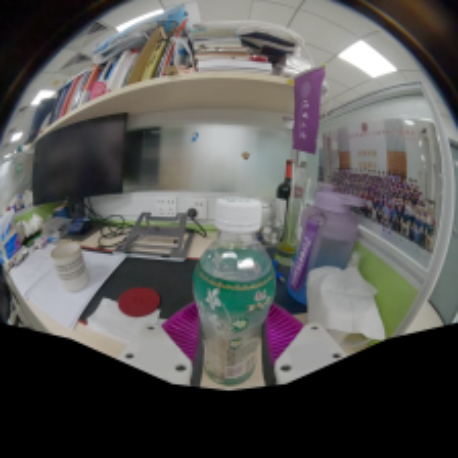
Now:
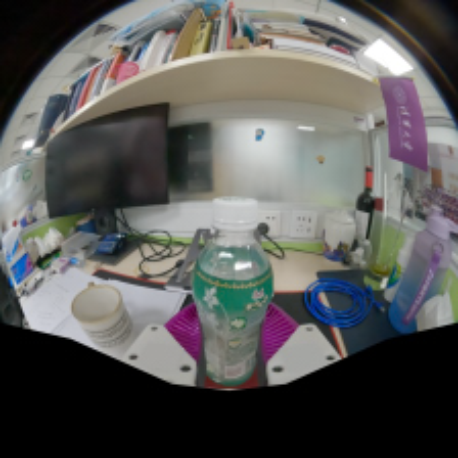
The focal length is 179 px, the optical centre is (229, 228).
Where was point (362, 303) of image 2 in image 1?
hidden
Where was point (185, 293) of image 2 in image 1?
[124, 256]
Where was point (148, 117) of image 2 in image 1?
[111, 124]
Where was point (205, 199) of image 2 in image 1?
[152, 189]
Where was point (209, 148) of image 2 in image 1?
[156, 148]
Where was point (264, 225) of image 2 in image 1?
[193, 211]
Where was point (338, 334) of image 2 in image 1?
hidden
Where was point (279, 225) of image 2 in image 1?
[205, 211]
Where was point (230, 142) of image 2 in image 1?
[171, 143]
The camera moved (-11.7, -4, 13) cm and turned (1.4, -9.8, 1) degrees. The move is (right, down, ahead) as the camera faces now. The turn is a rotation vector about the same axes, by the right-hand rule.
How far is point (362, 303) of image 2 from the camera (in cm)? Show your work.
Match in image 1: hidden, so can't triangulate
Estimated depth ≈ 26.1 cm
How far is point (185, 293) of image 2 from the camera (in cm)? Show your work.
Match in image 1: (124, 256)
Lens distortion: too large to triangulate
Estimated depth ≈ 33.9 cm
